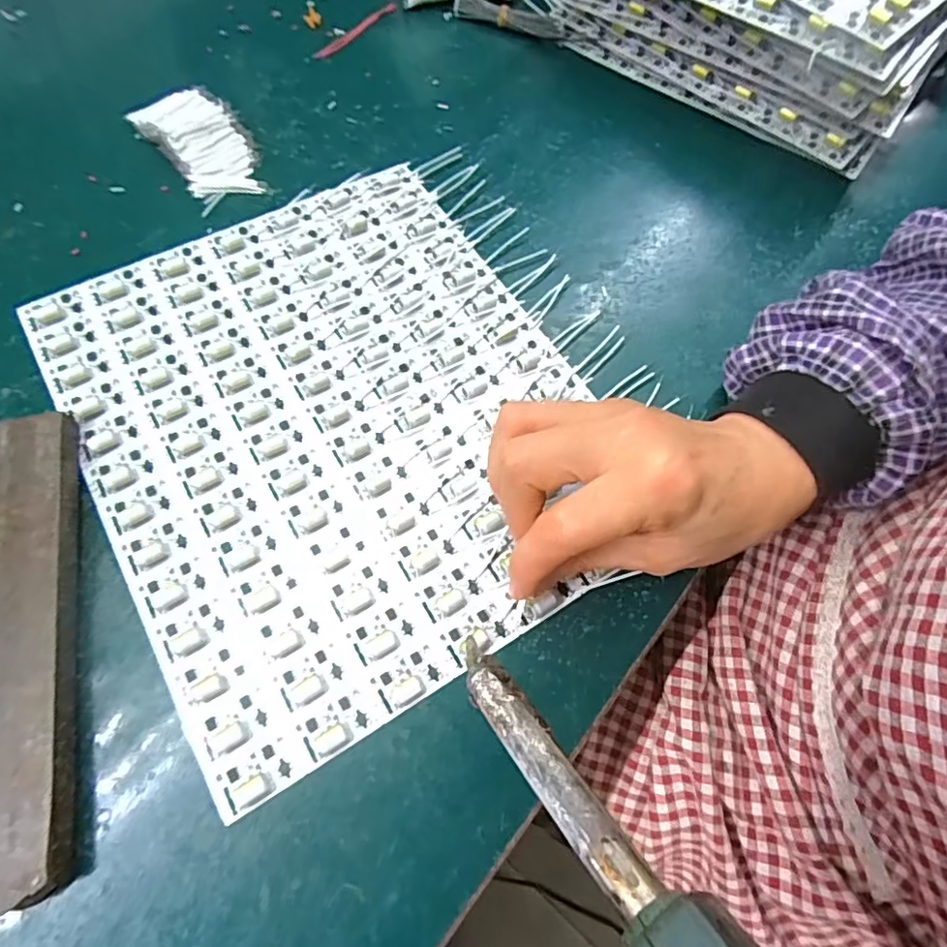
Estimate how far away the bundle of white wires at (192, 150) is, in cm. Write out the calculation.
Endpoints: (172, 93), (255, 195)
True size ~ 8.4 cm
Size in the image = sqrt((255 - 172)**2 + (195 - 93)**2) = 132 px
Focal length ~ 590 px
Depth = focal length * true size / size in the image = 590 * 8.4 / 132 = 37.5 cm
